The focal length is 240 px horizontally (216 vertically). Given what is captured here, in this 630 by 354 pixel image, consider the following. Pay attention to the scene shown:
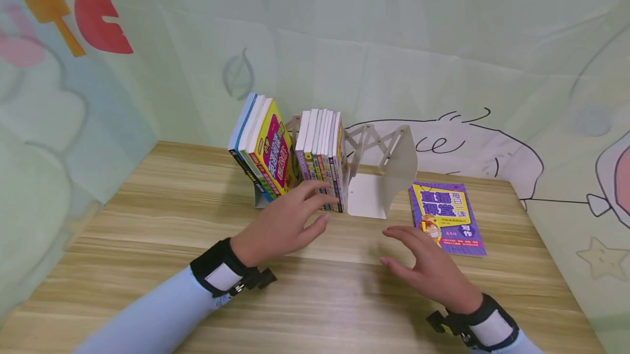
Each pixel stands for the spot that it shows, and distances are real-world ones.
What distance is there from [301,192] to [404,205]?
34.6 cm

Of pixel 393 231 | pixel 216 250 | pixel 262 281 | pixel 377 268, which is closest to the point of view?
pixel 216 250

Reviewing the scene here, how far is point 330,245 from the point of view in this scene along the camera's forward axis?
517mm

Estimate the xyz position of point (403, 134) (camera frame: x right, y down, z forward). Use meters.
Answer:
(0.174, -0.104, 0.531)

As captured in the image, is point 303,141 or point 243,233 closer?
point 243,233

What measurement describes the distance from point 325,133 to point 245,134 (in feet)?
0.471

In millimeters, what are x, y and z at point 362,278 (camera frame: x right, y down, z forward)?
(76, 222, 478)

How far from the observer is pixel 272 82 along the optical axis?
0.490m

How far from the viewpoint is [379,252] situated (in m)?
0.518

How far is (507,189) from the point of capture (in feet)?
2.220

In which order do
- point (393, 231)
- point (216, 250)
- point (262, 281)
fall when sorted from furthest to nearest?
point (393, 231) > point (262, 281) > point (216, 250)

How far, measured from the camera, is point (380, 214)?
1.903 feet

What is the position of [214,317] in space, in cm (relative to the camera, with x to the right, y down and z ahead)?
(-18.0, 25.4, 39.1)

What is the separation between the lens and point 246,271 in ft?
1.026

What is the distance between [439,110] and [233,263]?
0.520 meters

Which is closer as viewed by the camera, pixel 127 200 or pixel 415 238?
pixel 415 238

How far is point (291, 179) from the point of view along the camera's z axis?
1.755 ft

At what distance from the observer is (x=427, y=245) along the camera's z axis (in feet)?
1.225

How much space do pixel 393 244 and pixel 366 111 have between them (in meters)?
0.332

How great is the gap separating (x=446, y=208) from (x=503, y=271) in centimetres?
18.3

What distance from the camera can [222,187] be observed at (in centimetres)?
56.2

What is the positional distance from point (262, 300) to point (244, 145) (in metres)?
0.295

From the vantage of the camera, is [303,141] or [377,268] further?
[377,268]
